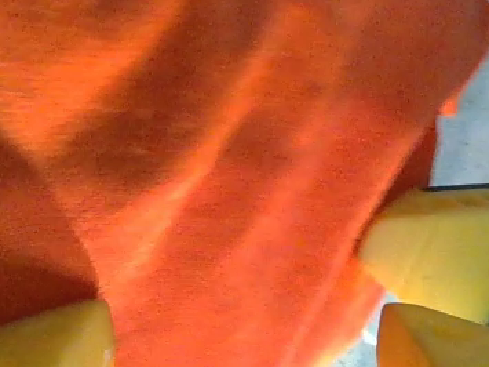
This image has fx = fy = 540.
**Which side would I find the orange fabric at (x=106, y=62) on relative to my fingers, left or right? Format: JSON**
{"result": "left"}

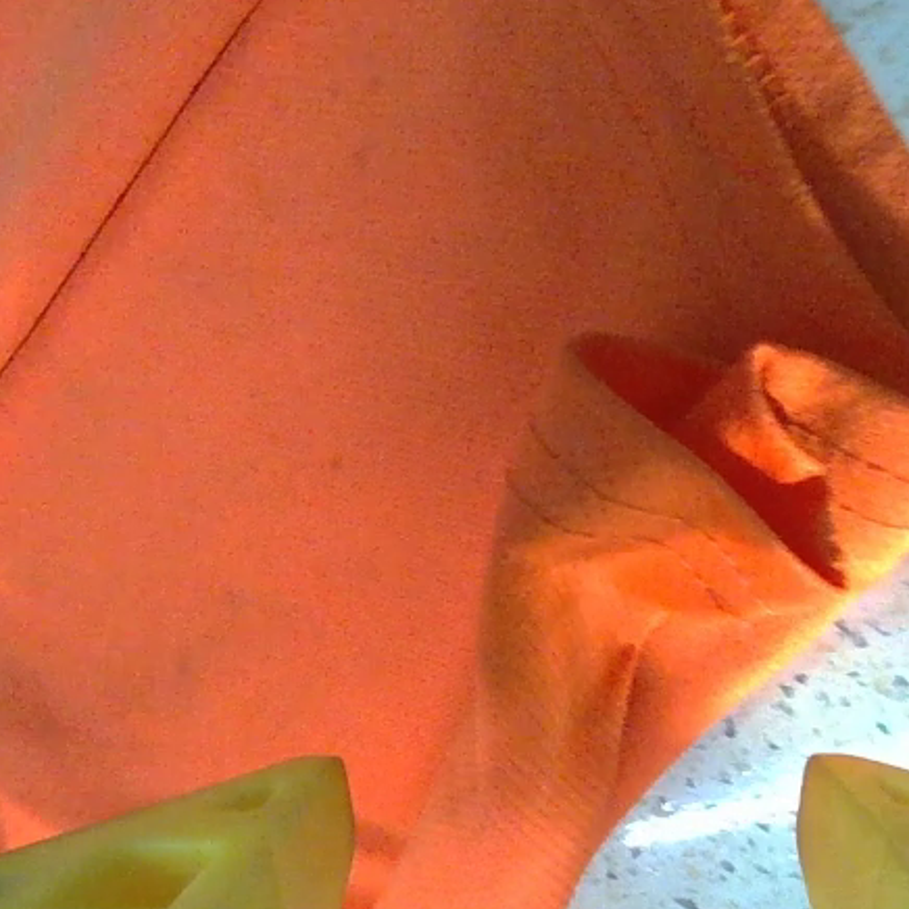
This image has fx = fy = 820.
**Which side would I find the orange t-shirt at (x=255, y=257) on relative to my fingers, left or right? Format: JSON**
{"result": "left"}

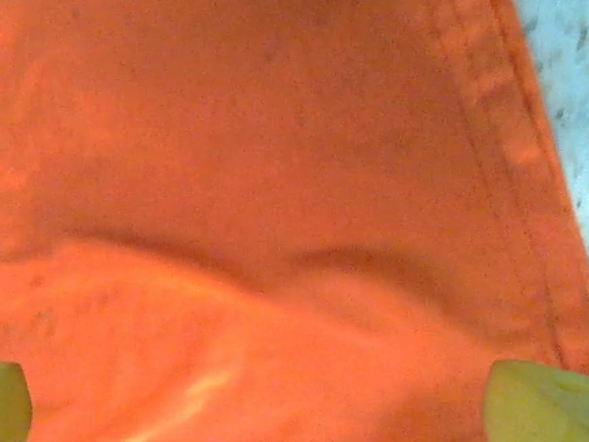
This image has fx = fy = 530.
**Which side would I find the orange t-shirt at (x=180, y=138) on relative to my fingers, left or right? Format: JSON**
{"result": "left"}

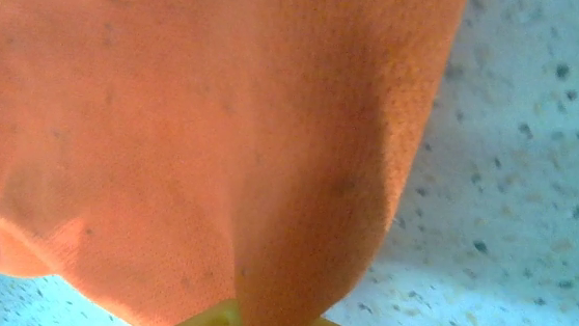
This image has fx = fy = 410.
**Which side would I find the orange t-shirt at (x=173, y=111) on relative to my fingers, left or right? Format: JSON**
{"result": "left"}

